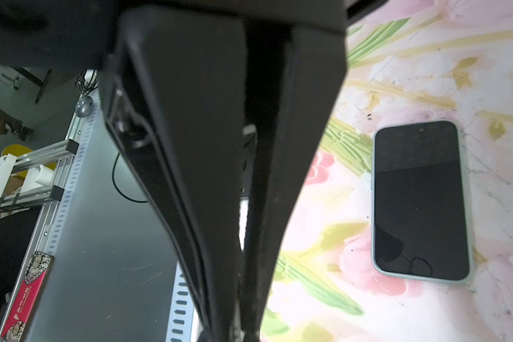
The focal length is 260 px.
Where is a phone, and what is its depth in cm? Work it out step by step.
Pixel: (422, 244)
Edges: (412, 124), (423, 279)
Apparent span = √((423 − 412)² + (279 − 124)²) = 155 px
True span ≈ 14.8 cm
Depth = focal length × true span ÷ apparent span = 260 × 14.8 ÷ 155 = 24.8 cm
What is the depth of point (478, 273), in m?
0.22
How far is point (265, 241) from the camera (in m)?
0.07
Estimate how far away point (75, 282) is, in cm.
48.2
